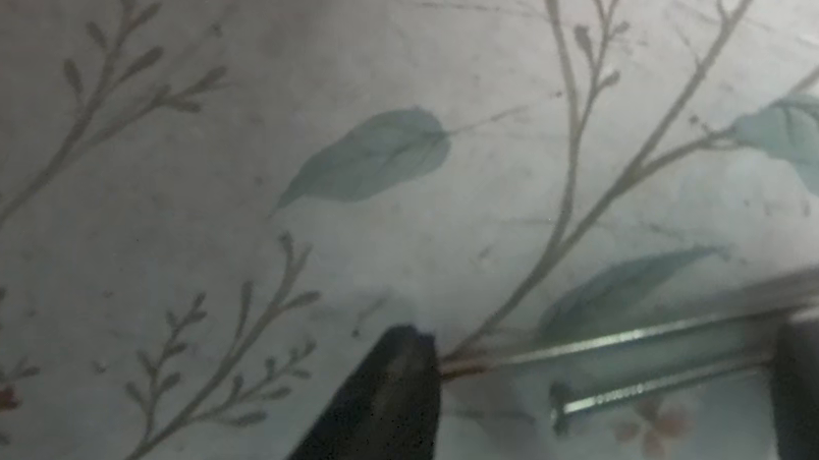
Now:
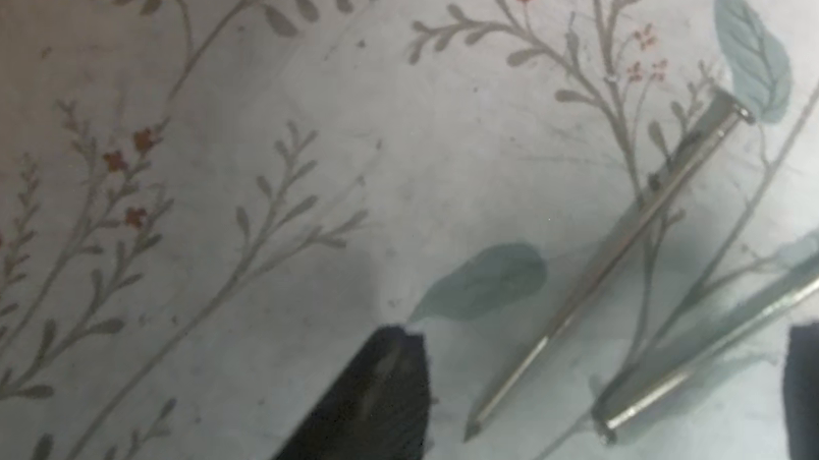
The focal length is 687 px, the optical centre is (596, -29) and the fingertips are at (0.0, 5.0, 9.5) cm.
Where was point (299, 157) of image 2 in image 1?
out of view
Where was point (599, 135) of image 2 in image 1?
out of view
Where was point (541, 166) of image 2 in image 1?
[441, 14]
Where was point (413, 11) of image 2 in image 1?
out of view
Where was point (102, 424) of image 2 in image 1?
out of view
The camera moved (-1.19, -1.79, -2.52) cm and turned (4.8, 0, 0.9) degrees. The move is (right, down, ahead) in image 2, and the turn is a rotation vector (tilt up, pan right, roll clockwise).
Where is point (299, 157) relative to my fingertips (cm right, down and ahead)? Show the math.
In image 1: out of view, so can't triangulate
Depth ≈ 12.1 cm
Right of the camera ≈ -5.2 cm
Down from the camera ≈ 3.1 cm
Offset = (right, down, depth) - fingertips = (-5.2, 3.1, 12.1) - (0.0, 5.0, 9.5) = (-5.2, -1.9, 2.6) cm
Between the fingers? no
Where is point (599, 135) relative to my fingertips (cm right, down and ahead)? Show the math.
In image 1: out of view, so can't triangulate
Depth ≈ 11.9 cm
Right of the camera = (x - centre x) × depth / focal length = (599 - 596) × 11.9 / 687 = 0.1 cm
Down from the camera = (y - centre y) × depth / focal length = (135 - (-29)) × 11.9 / 687 = 2.8 cm
Offset = (right, down, depth) - fingertips = (0.1, 2.8, 11.9) - (0.0, 5.0, 9.5) = (0.1, -2.2, 2.4) cm
Between the fingers? no
